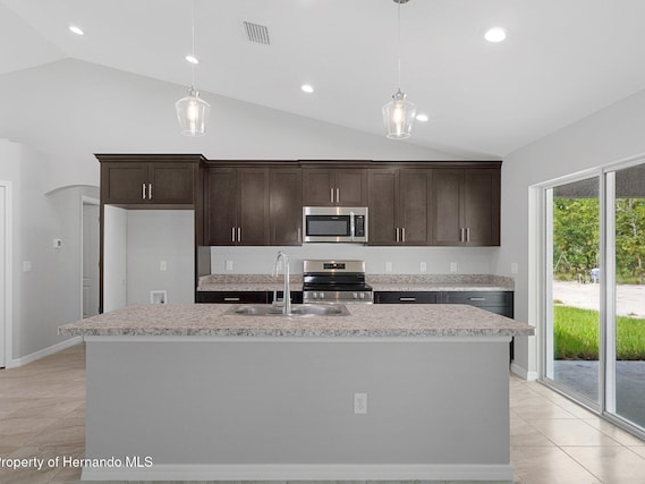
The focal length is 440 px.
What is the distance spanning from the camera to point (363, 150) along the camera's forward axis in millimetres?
5436

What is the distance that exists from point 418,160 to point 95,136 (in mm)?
3921

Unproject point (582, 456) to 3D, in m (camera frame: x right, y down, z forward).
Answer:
(1.64, 1.36, 2.83)

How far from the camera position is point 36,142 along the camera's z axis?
17.1 ft

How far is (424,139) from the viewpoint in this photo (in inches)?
197

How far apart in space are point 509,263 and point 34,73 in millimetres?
6008

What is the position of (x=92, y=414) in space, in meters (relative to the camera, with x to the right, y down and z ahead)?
(-1.29, 0.97, 2.43)

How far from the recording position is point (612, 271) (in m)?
3.40

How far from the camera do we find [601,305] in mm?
3487

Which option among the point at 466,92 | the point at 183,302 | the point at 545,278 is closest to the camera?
the point at 466,92

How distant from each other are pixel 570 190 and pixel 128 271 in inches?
193

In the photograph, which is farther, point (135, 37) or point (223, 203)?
point (223, 203)

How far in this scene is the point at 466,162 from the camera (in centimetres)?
517

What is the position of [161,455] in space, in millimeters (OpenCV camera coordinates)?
(-908, 1202, 2448)

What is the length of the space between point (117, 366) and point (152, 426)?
39 centimetres

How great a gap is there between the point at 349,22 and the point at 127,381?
2620mm

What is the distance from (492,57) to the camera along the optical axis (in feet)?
9.72

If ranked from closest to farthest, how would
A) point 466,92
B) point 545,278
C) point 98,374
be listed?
point 98,374 < point 466,92 < point 545,278

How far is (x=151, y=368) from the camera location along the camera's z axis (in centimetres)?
245

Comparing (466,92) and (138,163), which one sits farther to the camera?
(138,163)

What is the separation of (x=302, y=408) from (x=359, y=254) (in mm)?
3137

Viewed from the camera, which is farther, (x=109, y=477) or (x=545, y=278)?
(x=545, y=278)

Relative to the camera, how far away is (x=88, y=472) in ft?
7.95
